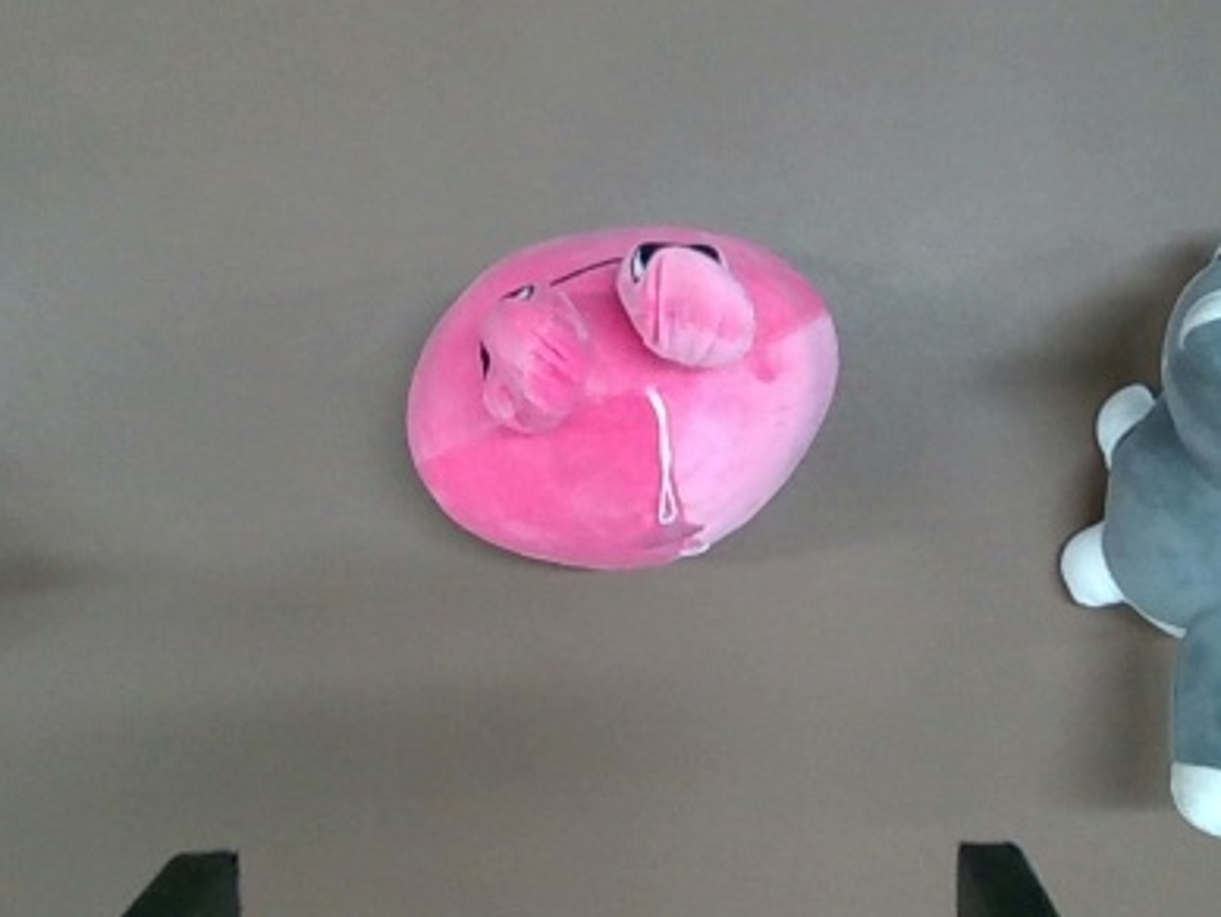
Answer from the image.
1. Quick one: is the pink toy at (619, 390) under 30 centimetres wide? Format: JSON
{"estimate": true}
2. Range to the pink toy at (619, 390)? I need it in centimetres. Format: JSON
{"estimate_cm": 46.0}
